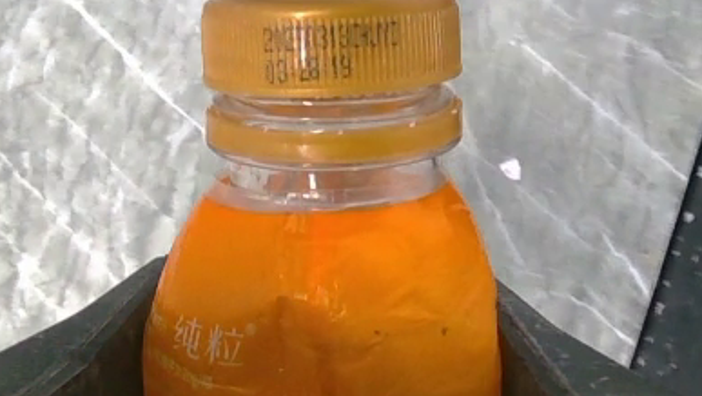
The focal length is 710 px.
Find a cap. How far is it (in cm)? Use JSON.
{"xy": [331, 42], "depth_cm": 9.2}
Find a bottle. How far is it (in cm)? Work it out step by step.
Pixel: (321, 369)
Edge pixels: (153, 307), (494, 307)
Size in the image = 494 - 153 = 341 px
Actual size ≈ 5.1 cm
Distance from the camera = focal length · actual size / size in the image = 710 · 5.1 / 341 = 10.6 cm
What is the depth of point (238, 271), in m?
0.099
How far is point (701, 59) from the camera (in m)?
0.315
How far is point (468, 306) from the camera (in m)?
0.102
